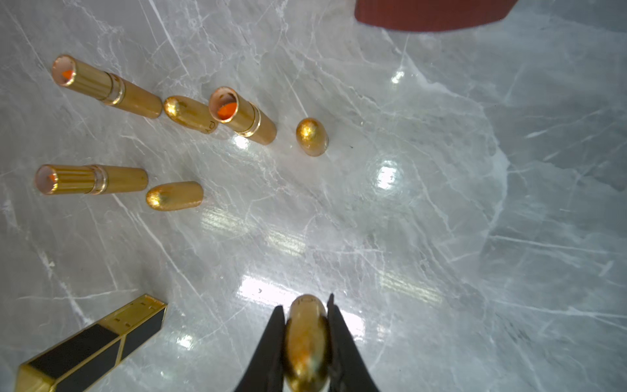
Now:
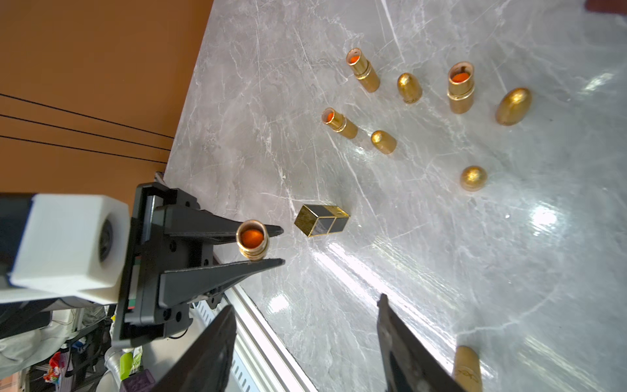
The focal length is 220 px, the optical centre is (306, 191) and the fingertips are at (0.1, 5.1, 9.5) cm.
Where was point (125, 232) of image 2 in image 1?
out of view
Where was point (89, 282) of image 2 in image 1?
out of view
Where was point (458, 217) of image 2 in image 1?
[291, 276]
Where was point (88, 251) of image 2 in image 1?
out of view
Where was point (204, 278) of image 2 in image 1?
out of view
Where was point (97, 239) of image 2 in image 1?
out of view
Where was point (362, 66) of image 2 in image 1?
[99, 85]
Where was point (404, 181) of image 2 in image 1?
[224, 241]
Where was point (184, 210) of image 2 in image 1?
out of view
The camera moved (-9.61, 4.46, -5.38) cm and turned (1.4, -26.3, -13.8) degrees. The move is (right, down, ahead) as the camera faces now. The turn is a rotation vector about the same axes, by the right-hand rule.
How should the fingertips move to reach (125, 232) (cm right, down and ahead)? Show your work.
In image 1: out of view, so can't triangulate
Depth ~ 10.8 cm
Right of the camera = (x - centre x) * depth / focal length = (125 - 306) * 10.8 / 220 = -8.9 cm
Down from the camera = (y - centre y) * depth / focal length = (232 - 191) * 10.8 / 220 = 2.0 cm
Offset = (right, down, depth) - fingertips = (-8.9, 2.0, 10.8) - (0.1, 5.1, 9.5) = (-9.0, -3.1, 1.3) cm
Would the fingertips close on that exact spot? no
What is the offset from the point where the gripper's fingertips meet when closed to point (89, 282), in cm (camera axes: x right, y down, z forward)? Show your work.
In image 1: out of view, so can't triangulate
Depth ~ 8.7 cm
Right of the camera ~ -8.6 cm
Down from the camera ~ 3.3 cm
Offset = (right, down, depth) - fingertips = (-8.6, 3.3, 8.7) - (0.1, 5.1, 9.5) = (-8.7, -1.8, -0.8) cm
Would the fingertips close on that exact spot? no
